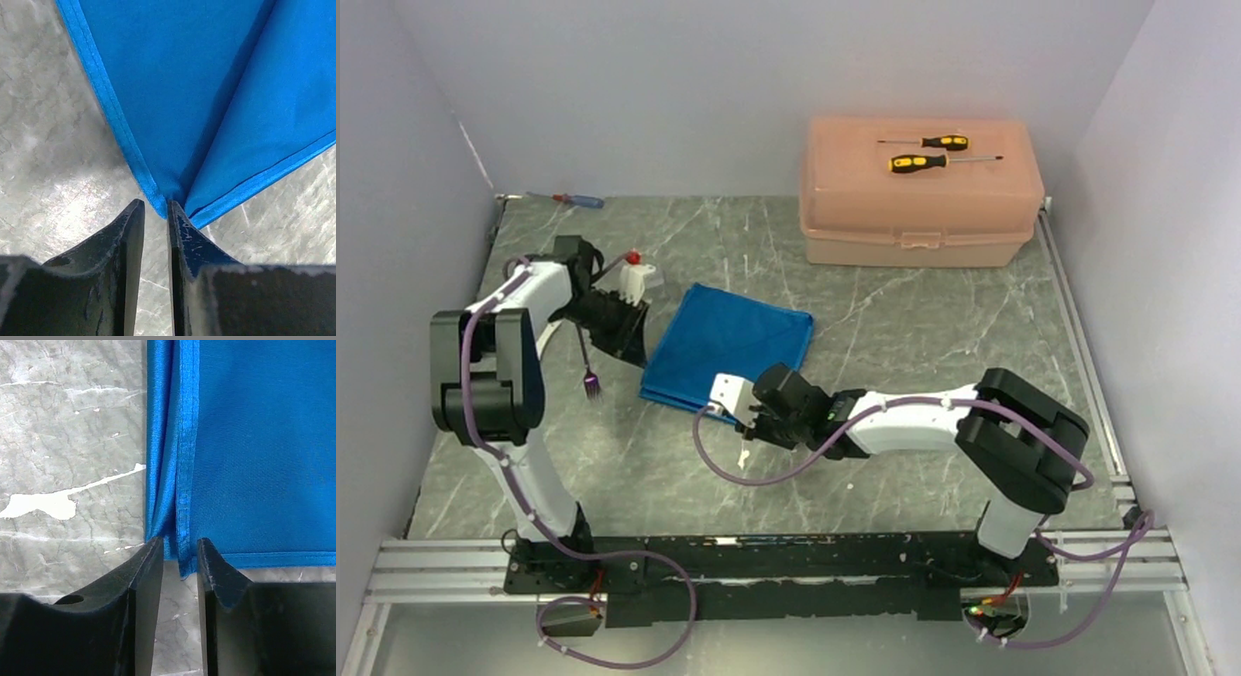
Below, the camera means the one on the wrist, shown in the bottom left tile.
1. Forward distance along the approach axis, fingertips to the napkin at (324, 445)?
It's 5.6 cm.
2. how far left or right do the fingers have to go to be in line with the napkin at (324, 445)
Roughly 8.1 cm to the right for the napkin at (324, 445).
